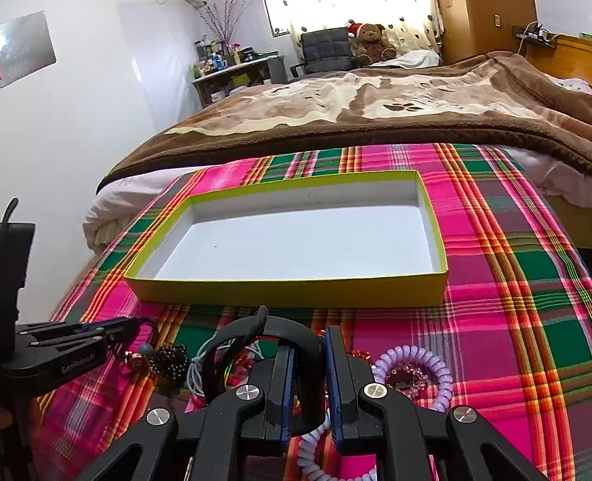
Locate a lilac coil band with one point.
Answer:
(413, 366)

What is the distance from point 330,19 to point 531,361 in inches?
111.46

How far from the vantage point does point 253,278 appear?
25.1 centimetres

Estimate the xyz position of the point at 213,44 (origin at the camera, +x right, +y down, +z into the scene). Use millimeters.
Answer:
(-803, -1892, 2253)

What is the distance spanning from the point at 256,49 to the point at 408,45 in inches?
54.65

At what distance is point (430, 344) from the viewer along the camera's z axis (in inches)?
6.48

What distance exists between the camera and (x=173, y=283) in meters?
0.22

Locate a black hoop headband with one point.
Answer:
(238,336)

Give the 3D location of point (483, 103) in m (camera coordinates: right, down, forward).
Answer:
(0.667, -0.513, 0.808)

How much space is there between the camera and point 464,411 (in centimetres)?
5.8

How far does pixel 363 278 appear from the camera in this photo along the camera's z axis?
17.9cm

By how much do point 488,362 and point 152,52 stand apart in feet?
8.17

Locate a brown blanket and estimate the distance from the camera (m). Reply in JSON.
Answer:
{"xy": [404, 105], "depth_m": 0.853}

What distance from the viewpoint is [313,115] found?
32.93 inches

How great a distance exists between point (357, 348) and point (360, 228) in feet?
0.42

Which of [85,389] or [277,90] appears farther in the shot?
[277,90]

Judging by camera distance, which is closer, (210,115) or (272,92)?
(210,115)

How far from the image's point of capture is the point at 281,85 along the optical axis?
175.4cm

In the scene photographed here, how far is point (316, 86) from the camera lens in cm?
135.4

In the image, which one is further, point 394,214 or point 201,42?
point 201,42
